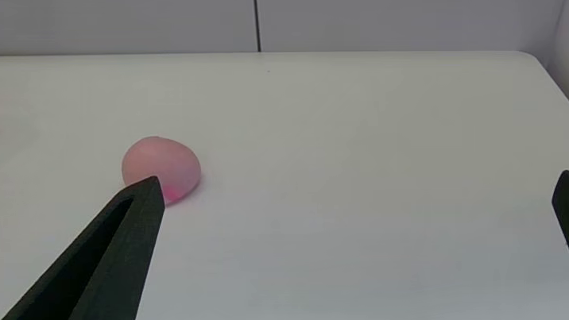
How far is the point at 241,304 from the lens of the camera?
34.3 centimetres

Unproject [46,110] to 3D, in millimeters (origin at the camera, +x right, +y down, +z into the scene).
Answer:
(-268, -54, 600)

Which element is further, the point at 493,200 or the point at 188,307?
the point at 493,200

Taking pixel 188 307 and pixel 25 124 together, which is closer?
pixel 188 307

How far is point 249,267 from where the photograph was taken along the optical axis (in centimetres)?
37.2

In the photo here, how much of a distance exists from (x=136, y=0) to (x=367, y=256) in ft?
1.574

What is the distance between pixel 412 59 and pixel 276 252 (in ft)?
1.272

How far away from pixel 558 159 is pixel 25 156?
513 millimetres

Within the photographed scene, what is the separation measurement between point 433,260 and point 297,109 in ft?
0.845

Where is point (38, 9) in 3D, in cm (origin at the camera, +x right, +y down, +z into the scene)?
(-31.6, -19.2, 69.8)

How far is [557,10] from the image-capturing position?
64.8 cm

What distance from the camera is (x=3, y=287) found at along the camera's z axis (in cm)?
37.0

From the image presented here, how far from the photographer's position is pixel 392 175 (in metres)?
0.459

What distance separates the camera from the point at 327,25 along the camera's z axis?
0.680 m

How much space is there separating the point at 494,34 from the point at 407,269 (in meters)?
0.435

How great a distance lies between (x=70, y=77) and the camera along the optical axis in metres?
0.677

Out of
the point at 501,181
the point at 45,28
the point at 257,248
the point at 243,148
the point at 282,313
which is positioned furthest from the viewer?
the point at 45,28

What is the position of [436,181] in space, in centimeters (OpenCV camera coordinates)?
(13.5, 1.9, 44.7)

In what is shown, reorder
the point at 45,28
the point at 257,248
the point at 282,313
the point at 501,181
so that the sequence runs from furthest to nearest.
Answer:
the point at 45,28 > the point at 501,181 > the point at 257,248 > the point at 282,313

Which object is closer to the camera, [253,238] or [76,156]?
[253,238]

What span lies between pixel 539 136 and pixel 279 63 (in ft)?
1.082

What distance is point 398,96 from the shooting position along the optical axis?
1.924ft

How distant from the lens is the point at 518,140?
0.497 meters
